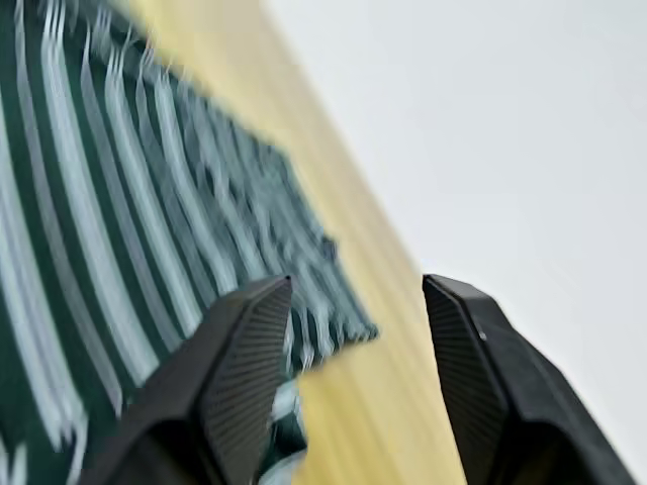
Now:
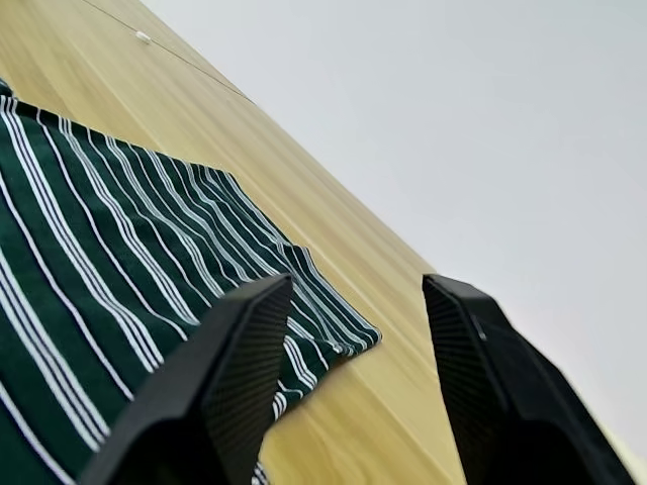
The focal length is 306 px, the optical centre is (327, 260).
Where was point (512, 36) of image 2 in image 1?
[557, 98]
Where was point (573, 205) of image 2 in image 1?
[565, 266]
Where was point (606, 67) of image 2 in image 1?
[632, 151]
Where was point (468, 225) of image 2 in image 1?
[467, 257]
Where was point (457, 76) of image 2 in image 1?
[498, 118]
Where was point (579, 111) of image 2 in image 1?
[597, 184]
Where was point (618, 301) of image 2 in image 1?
[578, 363]
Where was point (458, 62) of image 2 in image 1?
[503, 105]
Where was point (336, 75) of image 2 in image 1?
[388, 82]
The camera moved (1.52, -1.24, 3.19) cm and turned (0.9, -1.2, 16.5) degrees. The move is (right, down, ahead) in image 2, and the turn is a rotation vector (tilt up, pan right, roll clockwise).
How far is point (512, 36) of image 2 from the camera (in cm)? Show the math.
Same point in image 1: (557, 98)
Lens distortion: small
Without the rotation = (557, 98) rotated by (-0.9, 1.2, -16.5) degrees = (509, 42)
Parallax in y = 42 - 36 = 6 px, too small to triangulate
Depth by eye ≈ 52.3 cm
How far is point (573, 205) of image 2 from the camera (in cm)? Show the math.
Same point in image 1: (565, 266)
Lens distortion: small
Without the rotation = (565, 266) rotated by (-0.9, 1.2, -16.5) degrees = (567, 201)
Parallax in x = 567 - 573 = -6 px, too small to triangulate
Depth by eye ≈ 52.1 cm
